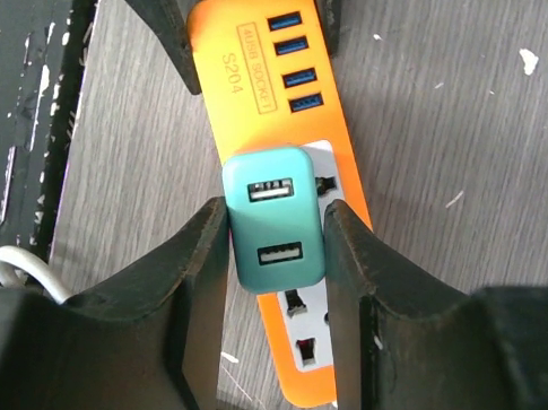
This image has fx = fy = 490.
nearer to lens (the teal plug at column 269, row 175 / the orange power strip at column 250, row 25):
teal plug
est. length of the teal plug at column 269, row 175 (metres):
0.038
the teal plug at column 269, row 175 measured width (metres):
0.024
